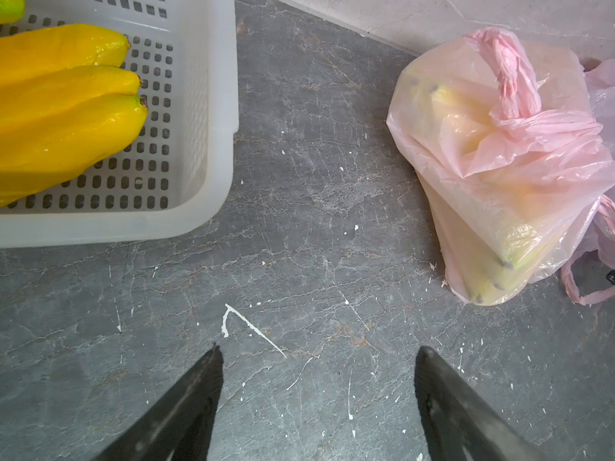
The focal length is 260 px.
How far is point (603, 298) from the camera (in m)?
0.439
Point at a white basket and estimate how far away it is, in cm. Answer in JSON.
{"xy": [155, 191], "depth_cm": 22.3}
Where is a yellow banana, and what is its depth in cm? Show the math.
Location: (78, 47)
Edges: (33, 31), (41, 75)
Span in pixels = sqrt((41 - 33)^2 + (75 - 31)^2) = 45 px
Real span ≈ 2.9 cm
Depth = focal length * real span / span in pixels = 260 * 2.9 / 45 = 16.8 cm
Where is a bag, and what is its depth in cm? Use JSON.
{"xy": [495, 128], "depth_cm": 23.3}
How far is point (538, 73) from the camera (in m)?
0.253
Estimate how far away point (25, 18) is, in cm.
22.4
